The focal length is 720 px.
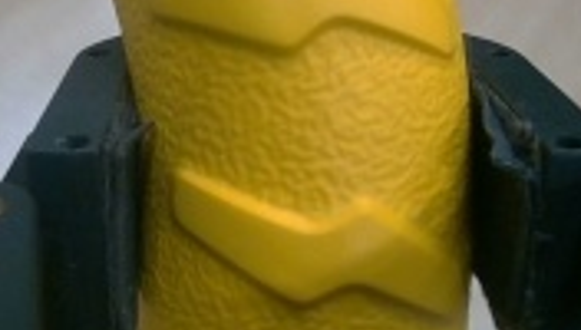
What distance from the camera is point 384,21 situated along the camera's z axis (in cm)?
7.7

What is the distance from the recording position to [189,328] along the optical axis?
83 millimetres

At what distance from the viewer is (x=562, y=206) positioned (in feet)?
0.259

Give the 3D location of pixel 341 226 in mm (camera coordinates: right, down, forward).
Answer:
(5, 6, 77)

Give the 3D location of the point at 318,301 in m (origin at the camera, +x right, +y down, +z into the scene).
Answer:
(0.003, 0.015, 0.079)

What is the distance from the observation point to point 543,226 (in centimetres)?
8.0

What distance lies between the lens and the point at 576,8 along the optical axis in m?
0.371

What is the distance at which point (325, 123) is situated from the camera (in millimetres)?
77

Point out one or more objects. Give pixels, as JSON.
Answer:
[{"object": "ring", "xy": [298, 87]}]

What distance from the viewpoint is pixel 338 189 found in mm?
78

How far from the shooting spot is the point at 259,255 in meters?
0.077
